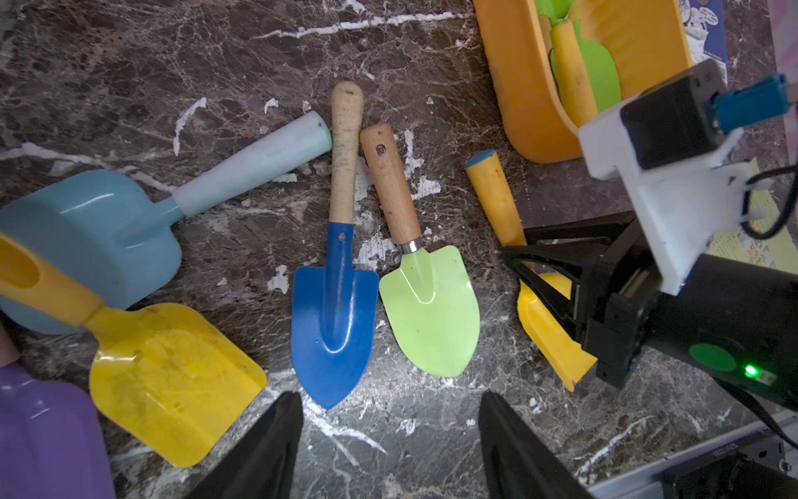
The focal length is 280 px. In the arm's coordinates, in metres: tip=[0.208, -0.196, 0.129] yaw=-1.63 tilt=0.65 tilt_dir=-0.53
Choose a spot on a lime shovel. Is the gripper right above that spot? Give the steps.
Lime shovel: pixel (425, 292)
Spot straight below the gripper: (337, 338)
Error right in the image ~ 0.068 m
Error up in the image ~ 0.031 m
Image right, in the arm's axes = (cos(yaw), sin(yaw)) = (cos(-1.63), sin(-1.63)) = (-0.059, -0.998)
Image up, in the arm's axes = (-sin(yaw), cos(yaw)) = (0.998, -0.059)
Move = error right * image right + error up * image up = 0.068 * (-0.059, -0.998) + 0.031 * (0.998, -0.059) = (0.027, -0.070) m
Goal = tip + move = (0.208, -0.196) + (0.027, -0.070) = (0.235, -0.266) m
Distance to move = sqrt(0.027**2 + (-0.070)**2) = 0.075 m
Lined up (within 0.02 m)? 0.075 >= 0.02, so no
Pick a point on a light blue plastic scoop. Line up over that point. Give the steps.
Light blue plastic scoop: pixel (89, 222)
Spot straight below the gripper: (337, 338)
Error right in the image ~ -0.144 m
Error up in the image ~ 0.072 m
Image right, in the arm's axes = (cos(yaw), sin(yaw)) = (cos(-1.63), sin(-1.63)) = (-0.059, -0.998)
Image up, in the arm's axes = (-sin(yaw), cos(yaw)) = (0.998, -0.059)
Move = error right * image right + error up * image up = -0.144 * (-0.059, -0.998) + 0.072 * (0.998, -0.059) = (0.080, 0.139) m
Goal = tip + move = (0.208, -0.196) + (0.080, 0.139) = (0.288, -0.057) m
Distance to move = sqrt(0.080**2 + 0.139**2) = 0.160 m
Lined up already (within 0.02 m)? 0.160 >= 0.02, so no
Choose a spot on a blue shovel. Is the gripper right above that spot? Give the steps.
Blue shovel: pixel (333, 314)
Spot straight below the gripper: (337, 338)
Error right in the image ~ -0.003 m
Error up in the image ~ 0.017 m
Image right, in the arm's axes = (cos(yaw), sin(yaw)) = (cos(-1.63), sin(-1.63)) = (-0.059, -0.998)
Image up, in the arm's axes = (-sin(yaw), cos(yaw)) = (0.998, -0.059)
Move = error right * image right + error up * image up = -0.003 * (-0.059, -0.998) + 0.017 * (0.998, -0.059) = (0.017, 0.002) m
Goal = tip + move = (0.208, -0.196) + (0.017, 0.002) = (0.225, -0.194) m
Distance to move = sqrt(0.017**2 + 0.002**2) = 0.017 m
Lined up (within 0.02 m)? 0.017 < 0.02, so yes
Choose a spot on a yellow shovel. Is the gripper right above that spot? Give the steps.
Yellow shovel: pixel (176, 381)
Spot straight below the gripper: (337, 338)
Error right in the image ~ -0.099 m
Error up in the image ~ -0.020 m
Image right, in the arm's axes = (cos(yaw), sin(yaw)) = (cos(-1.63), sin(-1.63)) = (-0.059, -0.998)
Image up, in the arm's axes = (-sin(yaw), cos(yaw)) = (0.998, -0.059)
Move = error right * image right + error up * image up = -0.099 * (-0.059, -0.998) + (-0.020) * (0.998, -0.059) = (-0.014, 0.100) m
Goal = tip + move = (0.208, -0.196) + (-0.014, 0.100) = (0.194, -0.096) m
Distance to move = sqrt((-0.014)**2 + 0.100**2) = 0.101 m
Lined up (within 0.02 m)? 0.101 >= 0.02, so no
